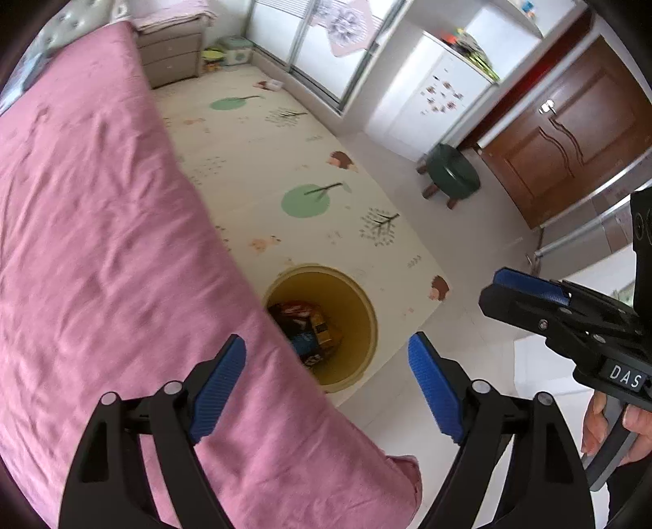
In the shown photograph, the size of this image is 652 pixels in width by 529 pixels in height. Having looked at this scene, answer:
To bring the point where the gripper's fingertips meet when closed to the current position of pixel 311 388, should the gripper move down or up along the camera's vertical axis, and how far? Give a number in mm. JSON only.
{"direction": "down", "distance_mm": 95}

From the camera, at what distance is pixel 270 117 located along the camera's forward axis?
1.088m

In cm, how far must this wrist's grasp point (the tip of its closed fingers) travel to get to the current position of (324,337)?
60.1

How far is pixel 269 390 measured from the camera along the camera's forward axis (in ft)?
0.760

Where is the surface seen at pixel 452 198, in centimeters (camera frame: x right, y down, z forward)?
(67.2, -39.6, 118.8)

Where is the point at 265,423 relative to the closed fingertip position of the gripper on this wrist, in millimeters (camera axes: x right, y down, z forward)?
(-62, 118, 84)

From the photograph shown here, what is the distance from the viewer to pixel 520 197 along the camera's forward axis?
1740 millimetres

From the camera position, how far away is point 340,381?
0.509m

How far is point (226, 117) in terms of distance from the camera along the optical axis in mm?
995

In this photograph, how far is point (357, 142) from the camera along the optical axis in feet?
4.077

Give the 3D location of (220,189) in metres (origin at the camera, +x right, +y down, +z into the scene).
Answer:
(-0.405, -0.315, 0.853)

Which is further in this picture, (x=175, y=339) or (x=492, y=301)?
(x=175, y=339)

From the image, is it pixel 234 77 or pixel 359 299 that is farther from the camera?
pixel 234 77

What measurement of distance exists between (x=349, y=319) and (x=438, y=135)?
1123 millimetres

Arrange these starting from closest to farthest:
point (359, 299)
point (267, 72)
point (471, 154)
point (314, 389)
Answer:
point (314, 389) → point (359, 299) → point (267, 72) → point (471, 154)

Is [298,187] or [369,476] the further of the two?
[298,187]

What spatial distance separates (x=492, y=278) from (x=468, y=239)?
27.9 cm

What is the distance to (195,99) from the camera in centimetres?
97.9

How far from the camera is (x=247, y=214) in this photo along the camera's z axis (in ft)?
2.820

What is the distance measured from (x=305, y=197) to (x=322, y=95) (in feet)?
2.216

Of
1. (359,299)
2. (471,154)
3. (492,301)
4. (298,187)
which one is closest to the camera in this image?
(492,301)

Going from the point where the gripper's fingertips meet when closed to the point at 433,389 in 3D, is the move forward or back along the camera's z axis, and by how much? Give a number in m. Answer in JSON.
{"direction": "back", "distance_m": 0.043}

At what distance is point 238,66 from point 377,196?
137.5cm

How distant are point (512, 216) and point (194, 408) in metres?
2.356

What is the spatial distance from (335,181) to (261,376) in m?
0.972

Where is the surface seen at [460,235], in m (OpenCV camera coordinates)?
(0.755, -0.206, 1.275)

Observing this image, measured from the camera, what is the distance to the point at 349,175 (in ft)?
3.620
